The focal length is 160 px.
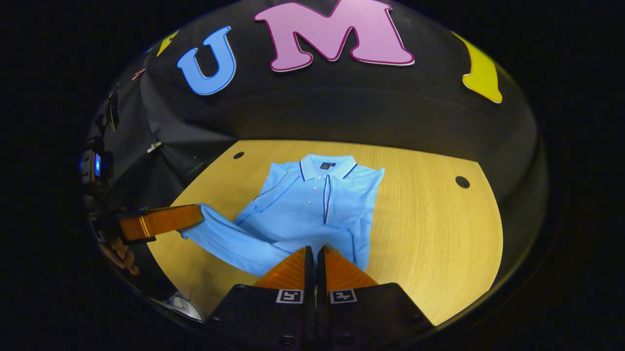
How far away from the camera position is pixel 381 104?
348 millimetres

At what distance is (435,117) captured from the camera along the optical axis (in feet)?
1.00

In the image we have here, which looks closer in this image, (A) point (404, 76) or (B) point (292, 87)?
(A) point (404, 76)

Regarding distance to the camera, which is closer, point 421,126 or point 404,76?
point 404,76

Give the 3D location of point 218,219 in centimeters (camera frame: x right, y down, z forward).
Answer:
(-12.5, 6.0, 17.4)

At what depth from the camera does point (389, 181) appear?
37.1 centimetres

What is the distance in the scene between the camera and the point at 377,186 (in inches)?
14.35

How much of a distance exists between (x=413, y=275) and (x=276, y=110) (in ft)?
2.02

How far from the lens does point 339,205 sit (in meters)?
0.35

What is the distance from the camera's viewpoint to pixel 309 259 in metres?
0.11

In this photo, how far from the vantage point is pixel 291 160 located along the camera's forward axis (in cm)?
52.2

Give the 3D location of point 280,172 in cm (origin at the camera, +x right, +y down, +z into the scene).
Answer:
(-10.3, -2.5, 48.3)

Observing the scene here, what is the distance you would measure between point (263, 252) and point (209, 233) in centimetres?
8.1

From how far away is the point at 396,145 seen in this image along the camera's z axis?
1.555 feet

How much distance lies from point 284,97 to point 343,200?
37.5 cm

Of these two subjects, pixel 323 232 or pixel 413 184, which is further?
pixel 413 184

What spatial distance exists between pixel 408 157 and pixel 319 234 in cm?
37.9
